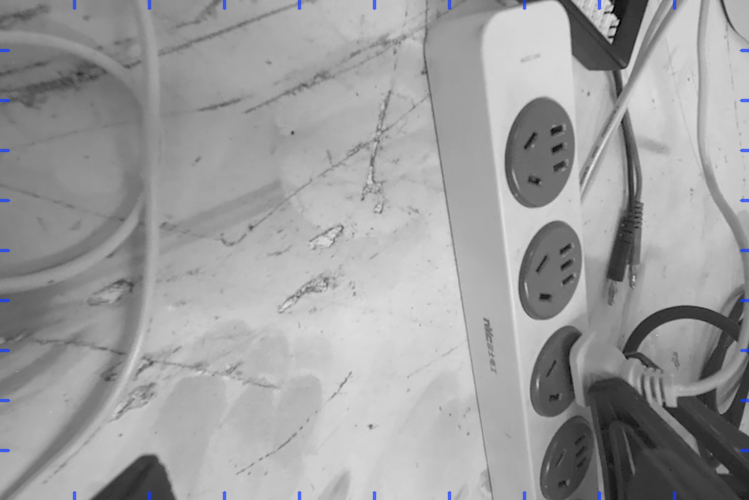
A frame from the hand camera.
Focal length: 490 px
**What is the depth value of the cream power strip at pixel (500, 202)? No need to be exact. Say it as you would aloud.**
one hundred seventy-two millimetres

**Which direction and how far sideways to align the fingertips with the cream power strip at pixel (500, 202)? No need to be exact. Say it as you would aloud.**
right by thirty-four millimetres

